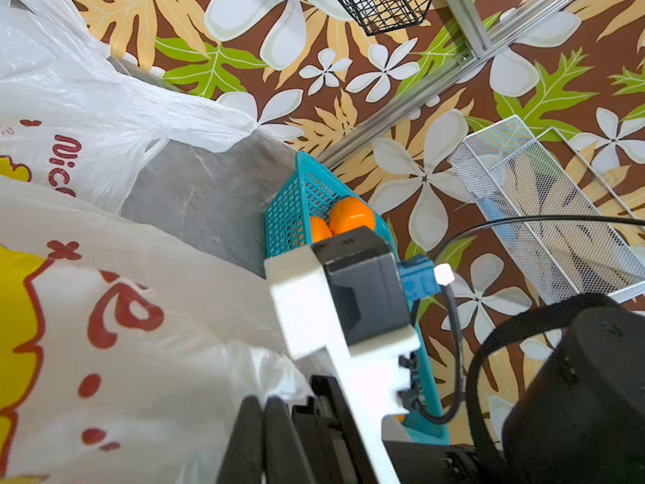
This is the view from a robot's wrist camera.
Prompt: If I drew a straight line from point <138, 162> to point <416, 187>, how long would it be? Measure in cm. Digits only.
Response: 58.3

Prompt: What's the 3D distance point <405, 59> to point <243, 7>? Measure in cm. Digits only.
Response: 34.6

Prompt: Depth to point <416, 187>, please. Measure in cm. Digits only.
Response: 82.6

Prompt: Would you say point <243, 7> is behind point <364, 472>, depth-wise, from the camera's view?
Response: yes

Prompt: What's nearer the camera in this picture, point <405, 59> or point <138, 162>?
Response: point <138, 162>

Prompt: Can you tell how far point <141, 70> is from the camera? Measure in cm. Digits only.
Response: 54.8

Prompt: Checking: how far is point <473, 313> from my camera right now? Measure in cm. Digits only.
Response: 73.9

